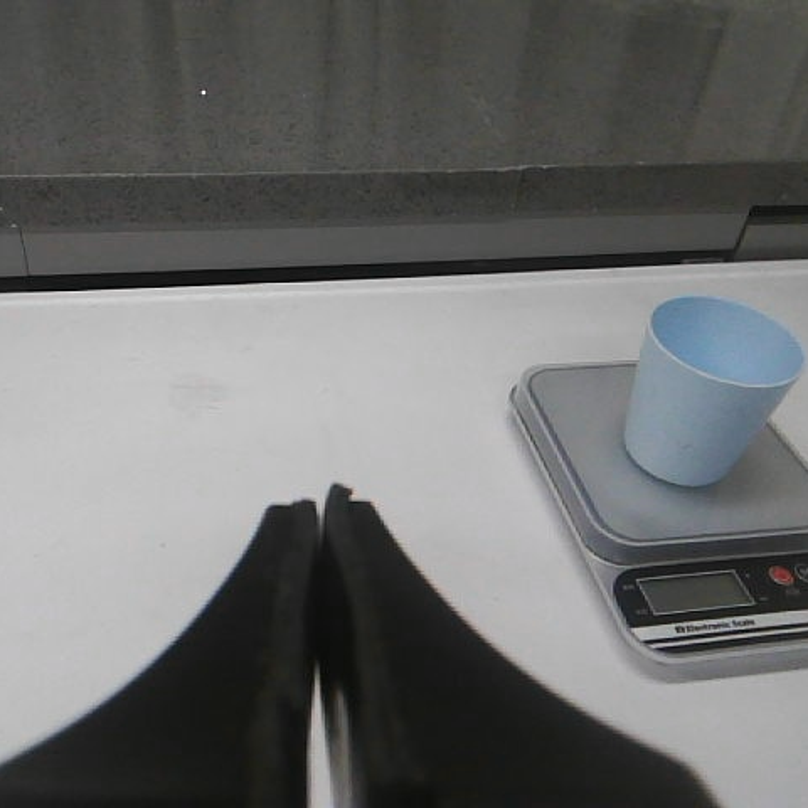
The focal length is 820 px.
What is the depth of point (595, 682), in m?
0.40
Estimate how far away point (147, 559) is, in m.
0.44
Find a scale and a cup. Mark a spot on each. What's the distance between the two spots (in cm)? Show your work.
Scale: pixel (726, 579), depth ≈ 42.4 cm
Cup: pixel (717, 362), depth ≈ 45.1 cm
Gap in the image plane ≈ 11.1 cm
Depth gap = 45.1 - 42.4 = 2.7 cm
Distance = sqrt(gap in the image plane^2 + depth gap^2) = sqrt(11.1^2 + 2.7^2) = 11.4 cm
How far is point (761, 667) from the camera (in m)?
0.40
